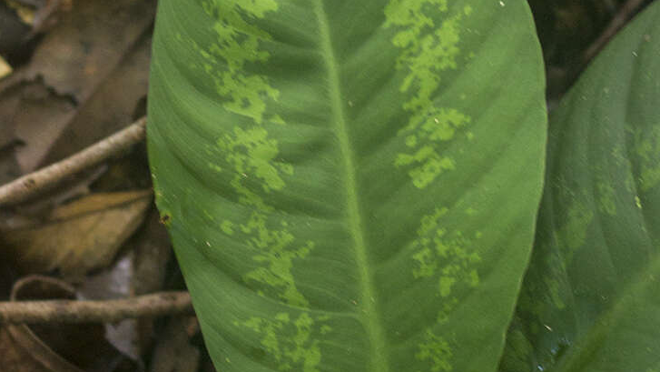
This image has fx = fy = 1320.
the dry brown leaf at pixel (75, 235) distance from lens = 0.338 m.
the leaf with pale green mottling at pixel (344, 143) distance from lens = 0.241 m.
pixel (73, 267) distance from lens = 0.338 m.
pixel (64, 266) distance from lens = 0.338 m.
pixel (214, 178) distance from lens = 0.243 m.
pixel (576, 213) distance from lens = 0.254 m.
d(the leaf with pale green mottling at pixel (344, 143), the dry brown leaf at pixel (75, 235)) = 0.124 m.
